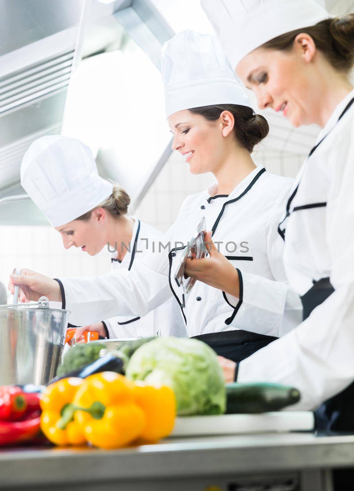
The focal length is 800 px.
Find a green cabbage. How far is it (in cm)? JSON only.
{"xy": [182, 373], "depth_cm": 135.8}
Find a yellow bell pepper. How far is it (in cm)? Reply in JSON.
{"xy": [109, 411], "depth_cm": 121.2}
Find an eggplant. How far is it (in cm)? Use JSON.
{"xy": [94, 368], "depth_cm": 142.3}
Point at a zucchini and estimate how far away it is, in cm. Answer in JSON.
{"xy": [259, 397], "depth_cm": 137.9}
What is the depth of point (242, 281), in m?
2.112
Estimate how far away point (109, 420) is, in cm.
120.6
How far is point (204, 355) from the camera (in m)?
1.386
